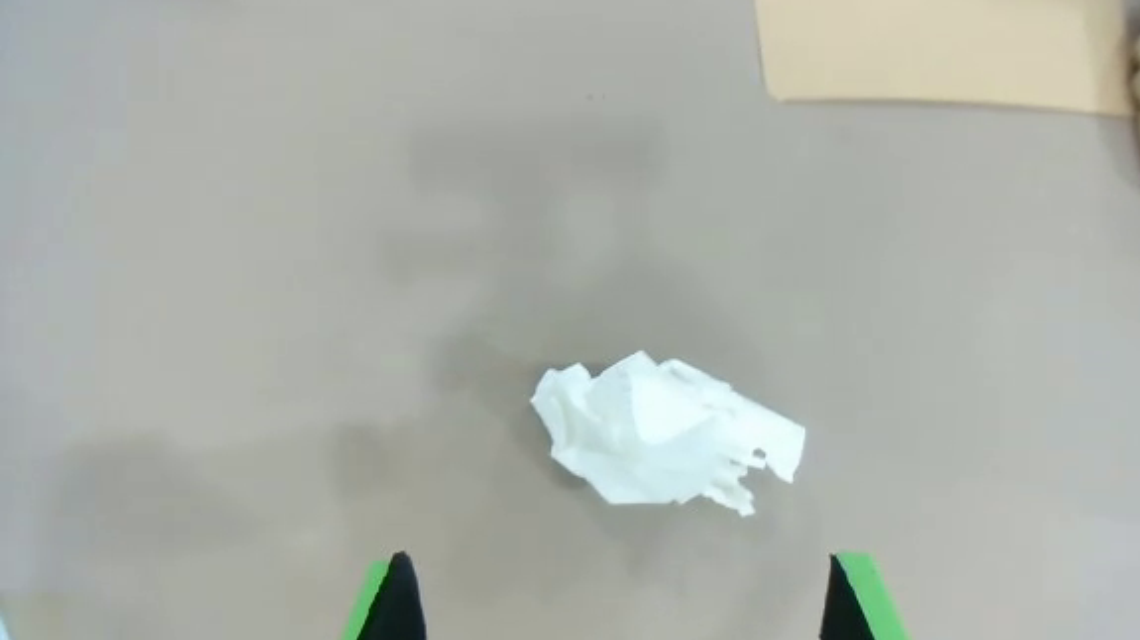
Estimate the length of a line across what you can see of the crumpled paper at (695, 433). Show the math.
True size ≈ 8.8 cm
Edge pixels: (540, 419), (802, 444)
Size in pixels = √((802 − 540)² + (444 − 419)²) = 263 px
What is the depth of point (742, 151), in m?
0.247
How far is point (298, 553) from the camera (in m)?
0.235
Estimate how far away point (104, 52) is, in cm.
19.8
